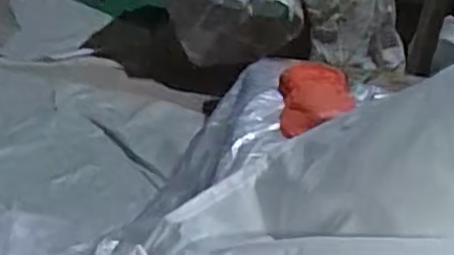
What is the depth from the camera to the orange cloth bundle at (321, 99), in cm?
112.5
